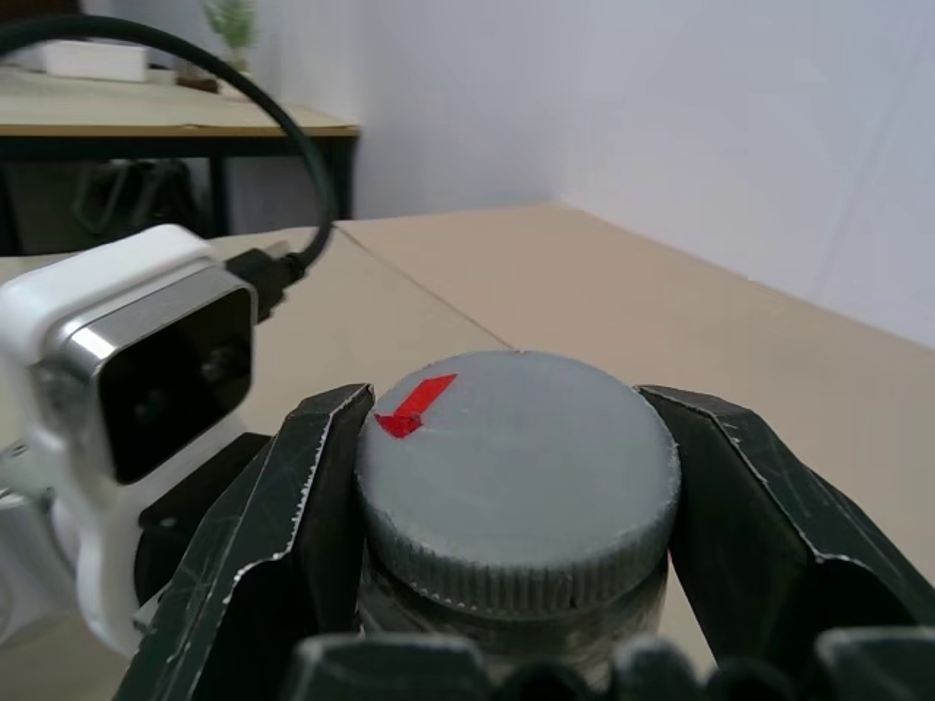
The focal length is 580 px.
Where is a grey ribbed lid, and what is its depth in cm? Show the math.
Position in the image: (519, 473)
Edge pixels: (358, 484), (678, 484)
Size in pixels = 678 - 358 = 320 px
Real size ≈ 4.2 cm
Distance from the camera = focal length * real size / size in pixels = 580 * 4.2 / 320 = 7.6 cm
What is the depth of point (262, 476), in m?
0.068
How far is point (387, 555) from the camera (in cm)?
7.3
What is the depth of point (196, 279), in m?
0.132
